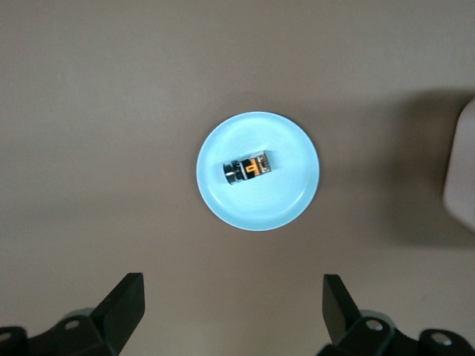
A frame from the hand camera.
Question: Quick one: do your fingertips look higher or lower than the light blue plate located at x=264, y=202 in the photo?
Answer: lower

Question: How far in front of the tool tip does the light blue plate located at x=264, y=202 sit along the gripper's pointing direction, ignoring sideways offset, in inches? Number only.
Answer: 12.6

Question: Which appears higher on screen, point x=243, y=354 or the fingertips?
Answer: the fingertips

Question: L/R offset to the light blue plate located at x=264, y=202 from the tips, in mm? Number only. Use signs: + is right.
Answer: 29

